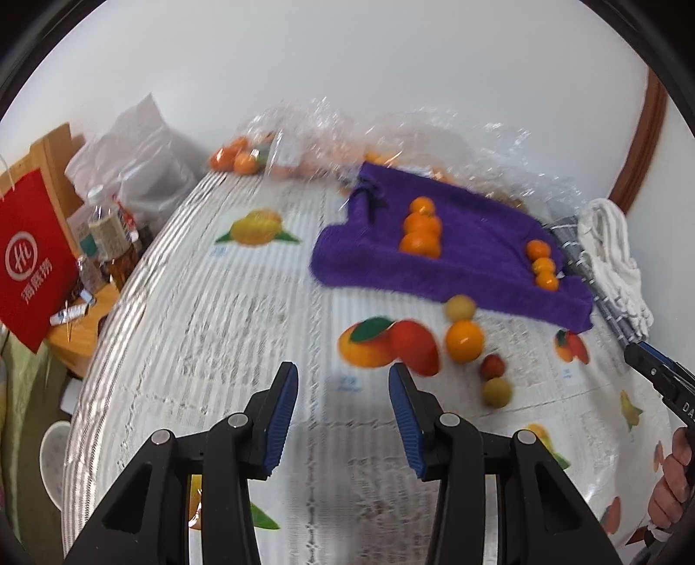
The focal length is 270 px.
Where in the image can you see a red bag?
(31, 270)

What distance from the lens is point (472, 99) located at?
34.2 cm

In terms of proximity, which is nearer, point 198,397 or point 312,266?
point 198,397

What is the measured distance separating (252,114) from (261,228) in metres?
0.301

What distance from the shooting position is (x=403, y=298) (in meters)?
0.236

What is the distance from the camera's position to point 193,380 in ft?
0.506

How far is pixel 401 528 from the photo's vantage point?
4.43 inches

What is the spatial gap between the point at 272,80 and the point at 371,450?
52.9 centimetres

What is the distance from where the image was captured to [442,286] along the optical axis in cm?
22.7

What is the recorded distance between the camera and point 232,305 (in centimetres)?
19.9

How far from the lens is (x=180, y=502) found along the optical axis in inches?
1.89

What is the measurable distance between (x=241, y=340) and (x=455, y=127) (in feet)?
1.528

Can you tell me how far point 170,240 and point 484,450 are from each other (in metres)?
0.303

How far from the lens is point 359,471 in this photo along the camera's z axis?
13.7 centimetres

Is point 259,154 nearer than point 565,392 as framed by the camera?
No

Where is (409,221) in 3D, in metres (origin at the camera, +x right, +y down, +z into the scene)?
(0.070, -0.085, 0.268)

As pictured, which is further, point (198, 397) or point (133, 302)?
point (133, 302)

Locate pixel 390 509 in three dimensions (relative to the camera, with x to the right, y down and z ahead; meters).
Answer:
(0.028, 0.122, 0.121)

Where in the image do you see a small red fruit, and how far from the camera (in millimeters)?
(492, 366), 185 millimeters
